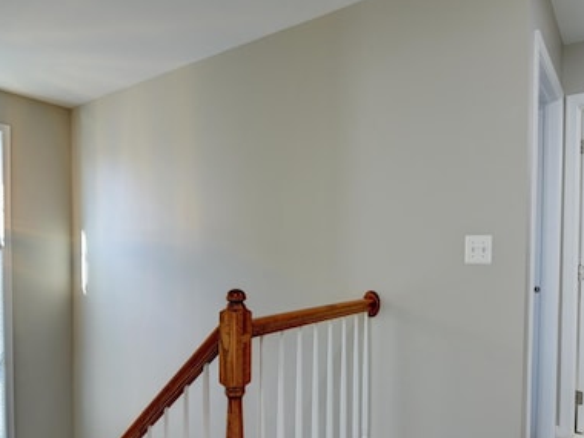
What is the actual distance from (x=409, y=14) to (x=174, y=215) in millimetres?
1977

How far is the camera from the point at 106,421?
3.70 meters

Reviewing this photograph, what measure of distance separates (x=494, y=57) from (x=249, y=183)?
1.48m

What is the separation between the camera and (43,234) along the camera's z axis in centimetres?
398

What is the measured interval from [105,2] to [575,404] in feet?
11.3

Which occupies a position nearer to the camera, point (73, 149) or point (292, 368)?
point (292, 368)

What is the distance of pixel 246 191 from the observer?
9.31ft

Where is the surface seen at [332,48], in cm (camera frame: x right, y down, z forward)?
(22, -88, 248)

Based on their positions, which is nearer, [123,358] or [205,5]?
[205,5]

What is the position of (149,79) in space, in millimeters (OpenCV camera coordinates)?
(-1032, -1009, 3517)

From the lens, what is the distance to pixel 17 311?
3.77 meters

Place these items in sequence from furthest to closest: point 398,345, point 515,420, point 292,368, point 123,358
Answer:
point 123,358
point 292,368
point 398,345
point 515,420

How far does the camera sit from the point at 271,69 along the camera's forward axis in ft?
9.08

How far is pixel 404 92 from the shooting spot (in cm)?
218

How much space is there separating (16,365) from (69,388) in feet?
1.66

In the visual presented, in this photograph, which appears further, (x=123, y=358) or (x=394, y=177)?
(x=123, y=358)

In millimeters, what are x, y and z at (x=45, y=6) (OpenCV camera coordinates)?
(-1270, -1085, 2547)

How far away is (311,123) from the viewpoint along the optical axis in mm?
2541

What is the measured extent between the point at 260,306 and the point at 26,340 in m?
2.32

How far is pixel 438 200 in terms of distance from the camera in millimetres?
2026

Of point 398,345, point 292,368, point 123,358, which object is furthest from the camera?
point 123,358

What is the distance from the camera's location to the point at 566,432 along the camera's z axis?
252cm

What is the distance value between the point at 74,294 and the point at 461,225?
3.46 metres
